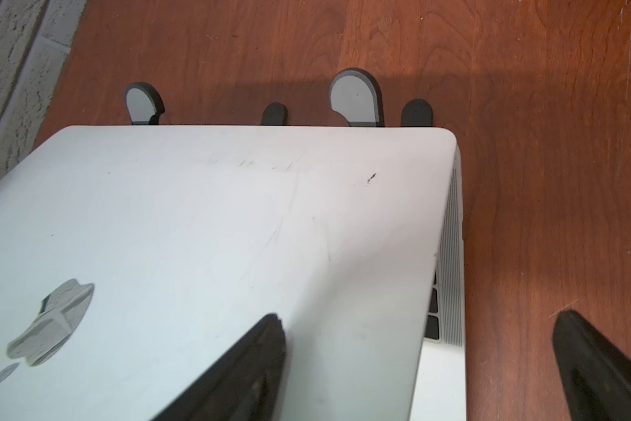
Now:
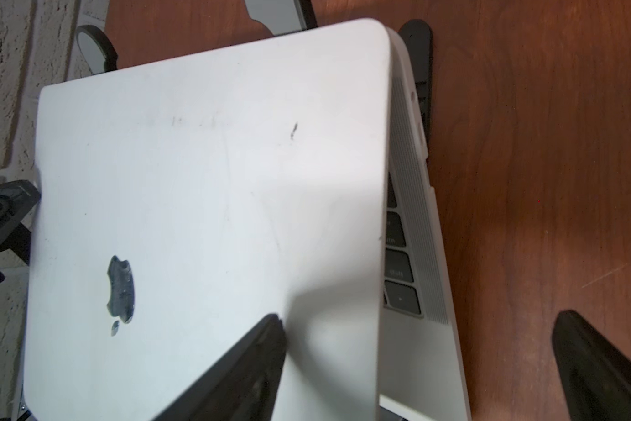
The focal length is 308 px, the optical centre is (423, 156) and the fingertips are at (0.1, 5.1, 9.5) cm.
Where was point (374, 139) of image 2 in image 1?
[440, 192]
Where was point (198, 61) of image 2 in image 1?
[285, 131]
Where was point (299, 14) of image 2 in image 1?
[375, 113]
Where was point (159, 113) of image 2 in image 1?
[226, 157]
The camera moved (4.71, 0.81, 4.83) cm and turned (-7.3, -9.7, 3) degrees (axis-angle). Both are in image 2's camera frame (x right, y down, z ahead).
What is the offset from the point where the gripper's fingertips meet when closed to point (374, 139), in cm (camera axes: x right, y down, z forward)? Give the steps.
In image 1: (440, 192)
Lens distortion: small
With the camera's turn undone = (440, 192) rotated by (7.3, 9.7, -3) degrees = (494, 151)
Disparity in x = 494 - 374 = 120 px
Pixels from centre = 494 - 423 = 71 px
Depth = (focal length * move right - pixels from centre * move ahead) / disparity = (308 * 4.71 - 71 * 4.83) / 120 = (1450.68 - 342.93) / 120 = 1107.75 / 120 = 9.2 cm
Right of the camera = (x - centre x) * depth / focal length = (374 - 423) * 9.2 / 308 = -1.5 cm
Down from the camera = (y - centre y) * depth / focal length = (139 - 156) * 9.2 / 308 = -0.5 cm
Offset = (right, down, depth) - fingertips = (-1.5, -0.5, 9.2) - (0.1, 5.1, 9.5) = (-1.6, -5.6, -0.3) cm
Is that point where the fingertips would close? no
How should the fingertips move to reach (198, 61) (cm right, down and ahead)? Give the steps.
In image 1: (285, 131)
Lens distortion: small
With the camera's turn undone = (285, 131) rotated by (7.3, 9.7, -3) degrees = (340, 99)
Disparity in x = 340 - 198 = 142 px
Pixels from centre = 340 - 423 = -83 px
Depth = (focal length * move right - pixels from centre * move ahead) / disparity = (308 * 4.71 - (-83) * 4.83) / 142 = (1450.68 - (-400.89)) / 142 = 1851.57 / 142 = 13.0 cm
Right of the camera ~ -9.5 cm
Down from the camera ~ -3.7 cm
Offset = (right, down, depth) - fingertips = (-9.5, -3.7, 13.0) - (0.1, 5.1, 9.5) = (-9.6, -8.8, 3.5) cm
Is that point where the fingertips would close? no
